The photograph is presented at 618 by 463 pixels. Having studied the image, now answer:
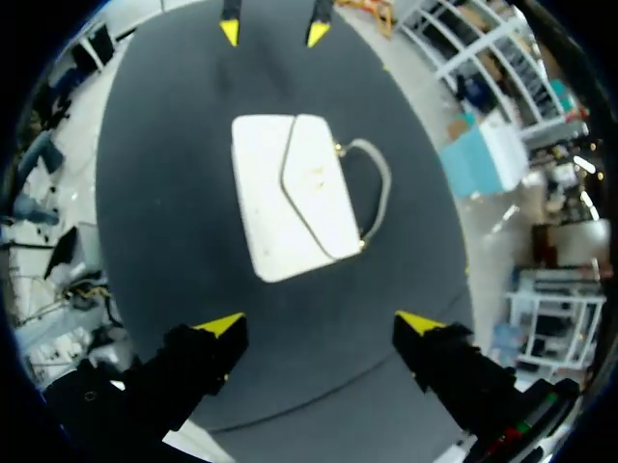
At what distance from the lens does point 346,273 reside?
30.5cm

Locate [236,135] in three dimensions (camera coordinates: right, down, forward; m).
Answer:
(-0.097, -0.123, 0.205)

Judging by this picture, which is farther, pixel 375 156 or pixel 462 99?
pixel 462 99

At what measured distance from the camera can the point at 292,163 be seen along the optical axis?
225 mm

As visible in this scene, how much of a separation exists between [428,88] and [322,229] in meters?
2.569

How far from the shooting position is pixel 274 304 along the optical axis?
268mm

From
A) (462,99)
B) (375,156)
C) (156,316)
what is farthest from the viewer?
(462,99)

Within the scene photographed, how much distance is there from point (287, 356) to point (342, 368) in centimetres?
10.0

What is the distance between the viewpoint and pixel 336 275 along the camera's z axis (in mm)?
300

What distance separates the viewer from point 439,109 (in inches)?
64.46

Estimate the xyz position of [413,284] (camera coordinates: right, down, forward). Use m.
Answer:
(0.178, 0.083, 0.349)

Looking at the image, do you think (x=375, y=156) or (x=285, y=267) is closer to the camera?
(x=285, y=267)

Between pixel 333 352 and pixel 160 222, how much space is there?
0.323 metres

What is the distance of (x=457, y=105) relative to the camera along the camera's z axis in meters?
1.821

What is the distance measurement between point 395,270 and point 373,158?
0.201m

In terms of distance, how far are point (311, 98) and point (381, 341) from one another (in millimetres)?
455

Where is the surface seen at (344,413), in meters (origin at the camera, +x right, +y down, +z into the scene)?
(0.050, 0.336, 0.289)

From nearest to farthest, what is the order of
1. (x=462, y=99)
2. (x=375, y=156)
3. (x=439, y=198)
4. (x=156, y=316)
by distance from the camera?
(x=156, y=316) → (x=375, y=156) → (x=439, y=198) → (x=462, y=99)

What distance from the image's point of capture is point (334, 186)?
0.244 meters

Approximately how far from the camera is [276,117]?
0.742 feet

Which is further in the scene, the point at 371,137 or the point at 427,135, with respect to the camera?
the point at 427,135

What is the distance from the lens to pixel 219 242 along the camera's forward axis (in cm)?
25.0

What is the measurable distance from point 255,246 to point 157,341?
0.221 m
